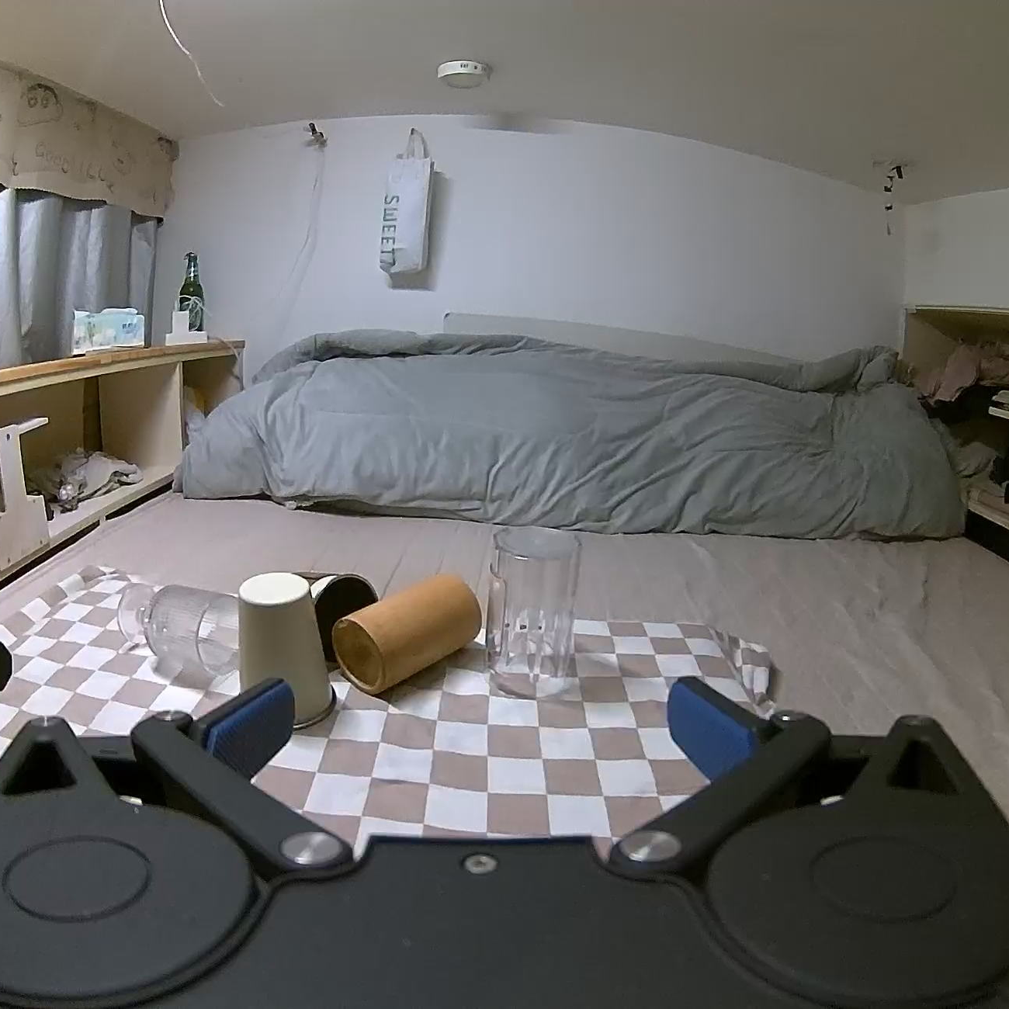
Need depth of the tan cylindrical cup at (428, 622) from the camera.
About 0.470 m.

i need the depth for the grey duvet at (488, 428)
Roughly 1.140 m from the viewpoint.

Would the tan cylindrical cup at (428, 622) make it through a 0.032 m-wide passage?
no

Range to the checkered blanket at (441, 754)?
About 0.391 m.

